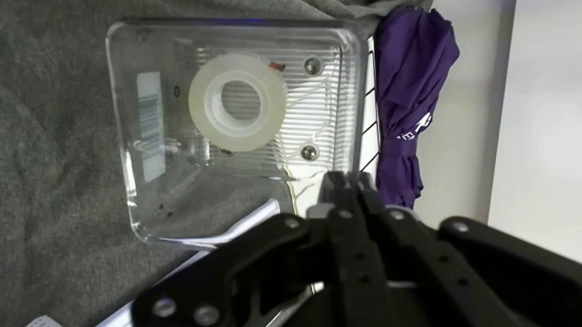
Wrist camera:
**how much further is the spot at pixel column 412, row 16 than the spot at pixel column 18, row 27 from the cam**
329 millimetres

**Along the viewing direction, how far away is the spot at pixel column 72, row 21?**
224 millimetres

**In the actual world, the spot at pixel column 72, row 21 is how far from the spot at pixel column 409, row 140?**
473 millimetres

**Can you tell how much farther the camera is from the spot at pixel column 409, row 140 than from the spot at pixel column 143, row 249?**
289 millimetres

